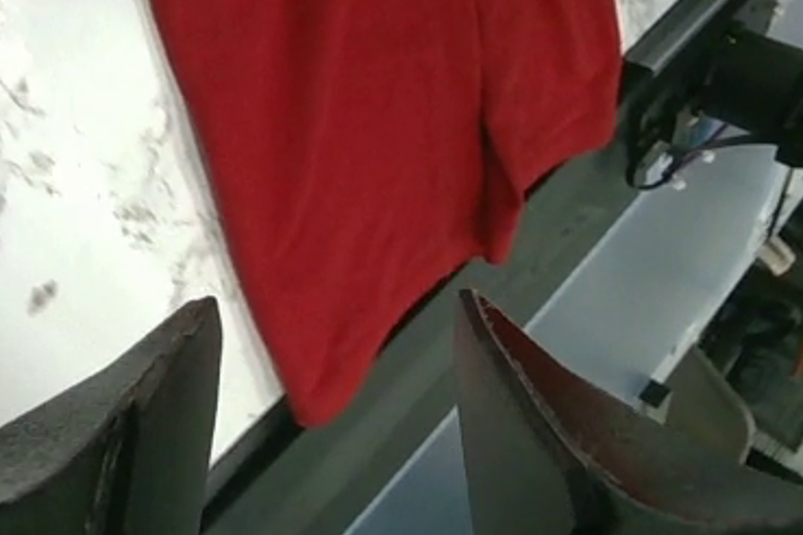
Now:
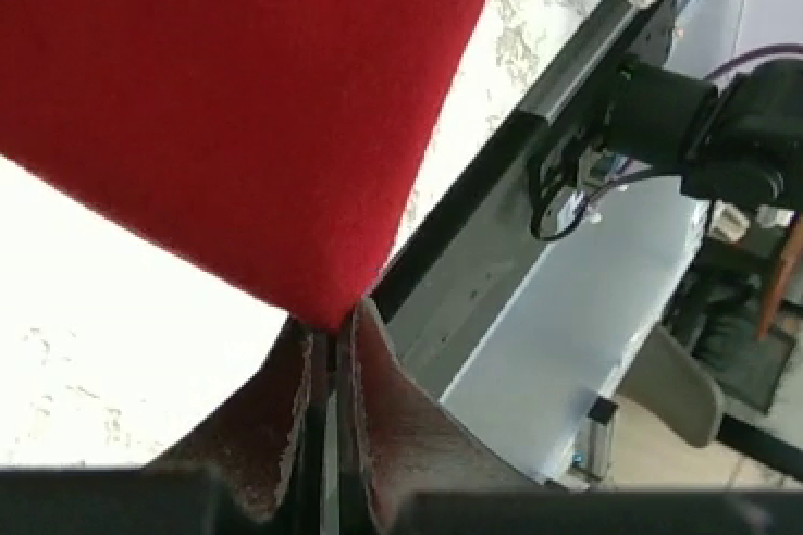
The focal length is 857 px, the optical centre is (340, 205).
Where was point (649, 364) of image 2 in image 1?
[685, 381]
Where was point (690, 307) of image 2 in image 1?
[727, 335]
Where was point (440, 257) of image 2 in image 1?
[544, 184]
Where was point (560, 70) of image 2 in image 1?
[670, 25]
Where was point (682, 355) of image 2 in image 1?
[717, 378]
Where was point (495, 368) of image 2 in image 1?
[570, 317]
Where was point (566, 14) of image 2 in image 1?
out of view
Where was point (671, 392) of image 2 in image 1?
[702, 413]
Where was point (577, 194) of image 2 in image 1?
[666, 157]
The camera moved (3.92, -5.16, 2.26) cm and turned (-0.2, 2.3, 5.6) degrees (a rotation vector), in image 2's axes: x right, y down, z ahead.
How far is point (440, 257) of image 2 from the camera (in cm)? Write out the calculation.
Same point in image 1: (544, 184)
Lens distortion: small
Without the rotation = (544, 184) rotated by (0.2, -2.3, -5.6) degrees = (505, 163)
Shift in y = 163 − 257 = -94 px
Pixels from centre = 163 − 205 = -42 px
Depth = (focal length × move down − pixels from centre × move ahead) / shift = (857 × (-5.16) − (-42) × 2.26) / (-94) = (-4422.12 − (-94.92)) / (-94) = -4327.2 / (-94) = 46.0 cm
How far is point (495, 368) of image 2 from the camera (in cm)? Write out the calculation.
Same point in image 1: (570, 317)
Lens distortion: small
Without the rotation = (570, 317) rotated by (0.2, -2.3, -5.6) degrees = (543, 292)
Shift in y = 292 − 368 = -76 px
Pixels from centre = 292 − 205 = 87 px
Depth = (focal length × move down − pixels from centre × move ahead) / shift = (857 × (-5.16) − 87 × 2.26) / (-76) = (-4422.12 − 196.62) / (-76) = -4618.74 / (-76) = 60.8 cm
